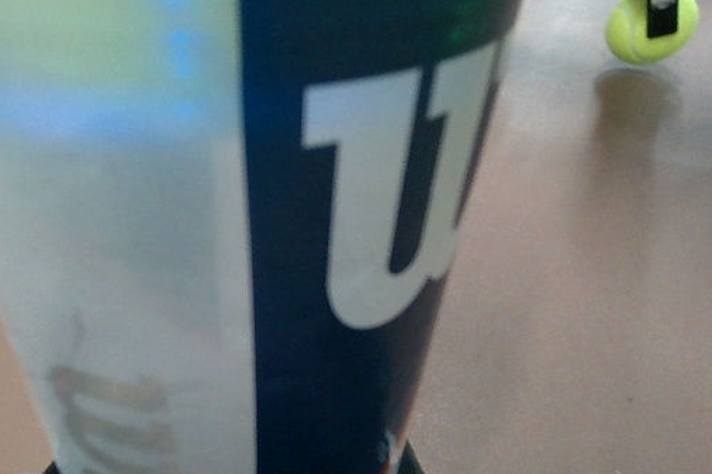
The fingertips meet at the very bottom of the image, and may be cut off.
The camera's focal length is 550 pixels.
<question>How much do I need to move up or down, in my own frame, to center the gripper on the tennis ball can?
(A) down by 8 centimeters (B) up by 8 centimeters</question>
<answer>B</answer>
